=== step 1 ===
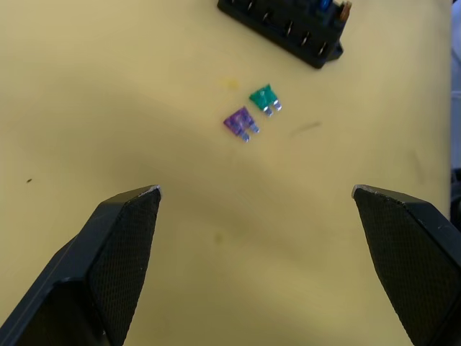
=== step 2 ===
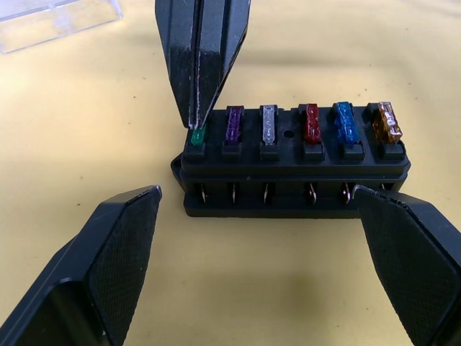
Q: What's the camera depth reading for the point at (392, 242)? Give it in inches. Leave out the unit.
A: 3.0
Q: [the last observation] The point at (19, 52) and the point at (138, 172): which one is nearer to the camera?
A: point at (138, 172)
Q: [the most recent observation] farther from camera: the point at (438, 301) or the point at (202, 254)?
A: point at (202, 254)
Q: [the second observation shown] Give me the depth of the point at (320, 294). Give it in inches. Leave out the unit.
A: 4.3
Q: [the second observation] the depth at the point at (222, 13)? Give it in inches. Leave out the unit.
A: 3.8
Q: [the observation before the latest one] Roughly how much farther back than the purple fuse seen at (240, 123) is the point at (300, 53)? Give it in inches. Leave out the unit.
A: 1.3
